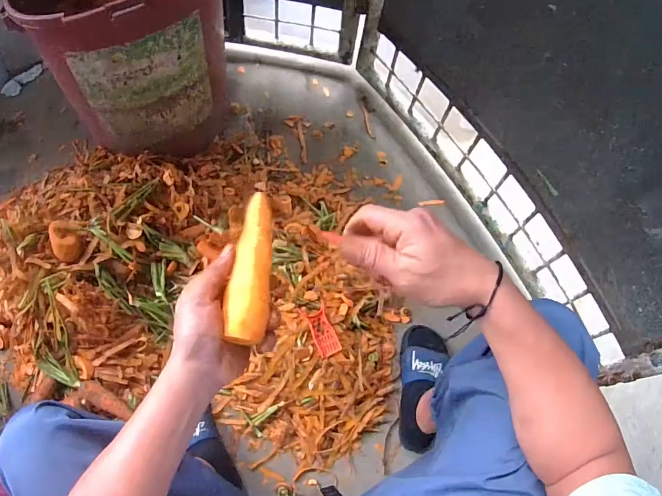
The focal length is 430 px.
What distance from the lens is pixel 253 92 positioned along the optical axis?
1.104 meters

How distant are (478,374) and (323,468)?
0.494 metres

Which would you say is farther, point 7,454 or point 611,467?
point 7,454

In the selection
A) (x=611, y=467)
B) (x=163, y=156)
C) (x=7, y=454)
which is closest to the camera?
(x=611, y=467)

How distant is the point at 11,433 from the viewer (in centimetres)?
31.4

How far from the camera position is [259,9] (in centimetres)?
102.0

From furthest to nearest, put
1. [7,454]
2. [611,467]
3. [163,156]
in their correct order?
1. [163,156]
2. [7,454]
3. [611,467]

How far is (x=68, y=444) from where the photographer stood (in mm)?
340

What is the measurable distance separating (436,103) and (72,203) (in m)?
1.017

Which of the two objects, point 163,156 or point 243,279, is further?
point 163,156

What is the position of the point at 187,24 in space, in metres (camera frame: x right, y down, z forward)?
(-0.241, -0.397, 0.640)

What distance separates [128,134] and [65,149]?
1.074ft

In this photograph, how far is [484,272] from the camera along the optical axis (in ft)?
1.107

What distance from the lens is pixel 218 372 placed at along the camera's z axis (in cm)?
36.4

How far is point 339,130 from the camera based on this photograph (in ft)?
3.546

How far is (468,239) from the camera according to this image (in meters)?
0.983

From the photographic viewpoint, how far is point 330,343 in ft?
2.651

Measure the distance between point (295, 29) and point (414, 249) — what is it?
3.052 feet

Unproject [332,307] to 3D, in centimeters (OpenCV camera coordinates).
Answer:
(0.4, 12.0, 84.8)

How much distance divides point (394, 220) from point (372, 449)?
63.1cm

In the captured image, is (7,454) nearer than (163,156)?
Yes

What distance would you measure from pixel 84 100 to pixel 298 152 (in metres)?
0.526

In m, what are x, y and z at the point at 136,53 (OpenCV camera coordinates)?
(-0.320, -0.337, 0.613)
